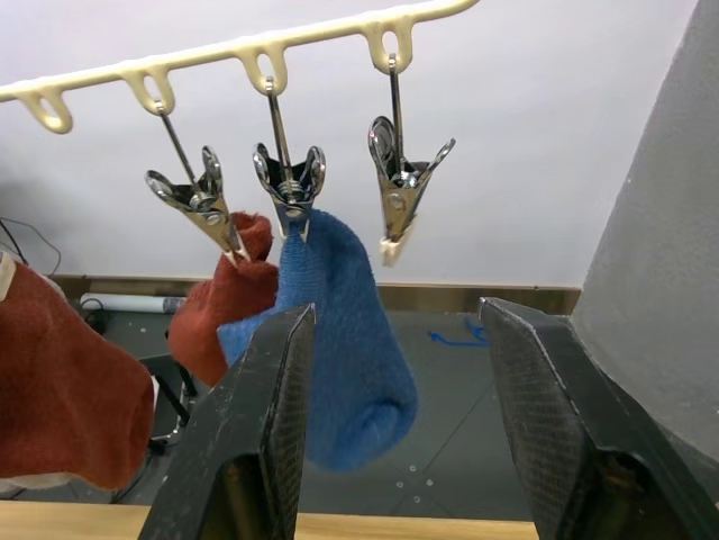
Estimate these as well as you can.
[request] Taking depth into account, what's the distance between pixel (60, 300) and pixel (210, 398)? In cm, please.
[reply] 25.5 cm
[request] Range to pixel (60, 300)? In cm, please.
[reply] 26.6 cm
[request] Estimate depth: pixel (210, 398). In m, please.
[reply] 0.068 m
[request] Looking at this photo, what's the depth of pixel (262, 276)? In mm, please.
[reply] 242 mm
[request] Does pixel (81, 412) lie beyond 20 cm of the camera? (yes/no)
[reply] Yes
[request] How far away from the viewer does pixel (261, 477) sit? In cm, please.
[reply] 6.0 cm
